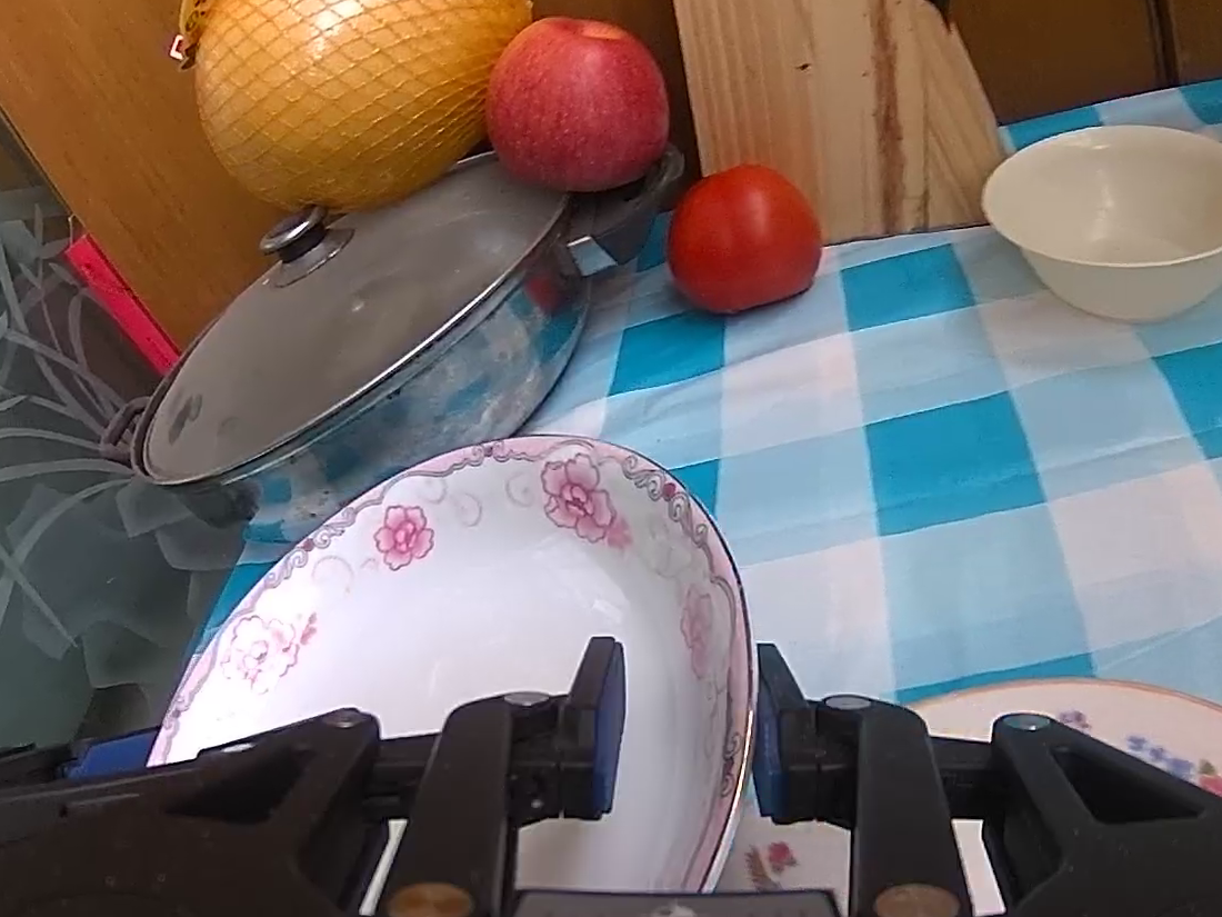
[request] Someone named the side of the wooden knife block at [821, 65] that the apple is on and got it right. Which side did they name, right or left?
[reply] left
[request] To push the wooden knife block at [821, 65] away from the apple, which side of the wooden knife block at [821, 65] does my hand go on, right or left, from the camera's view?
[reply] left
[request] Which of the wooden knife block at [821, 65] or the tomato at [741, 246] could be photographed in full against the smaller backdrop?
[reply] the tomato
